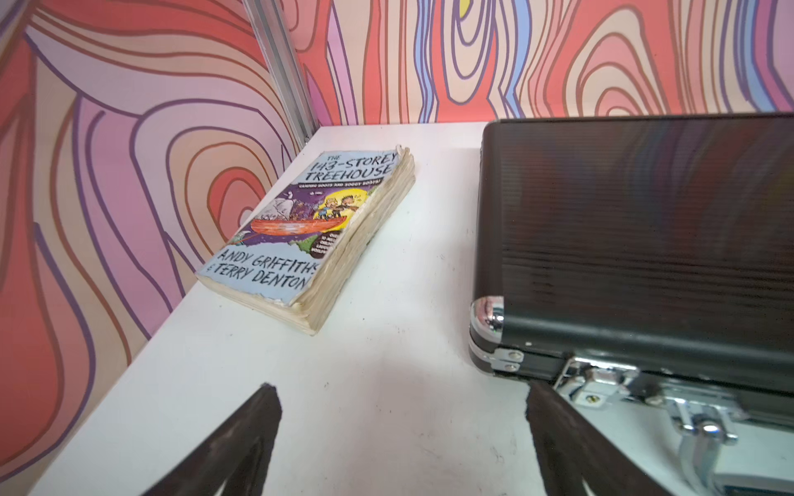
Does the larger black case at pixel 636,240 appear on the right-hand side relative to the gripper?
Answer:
yes
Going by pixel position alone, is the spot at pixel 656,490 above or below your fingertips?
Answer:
below
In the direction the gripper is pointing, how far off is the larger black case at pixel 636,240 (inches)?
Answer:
approx. 2.9 in
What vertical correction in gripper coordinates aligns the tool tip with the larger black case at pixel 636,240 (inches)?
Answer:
up 0.8 in
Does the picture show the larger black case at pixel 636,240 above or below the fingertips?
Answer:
above
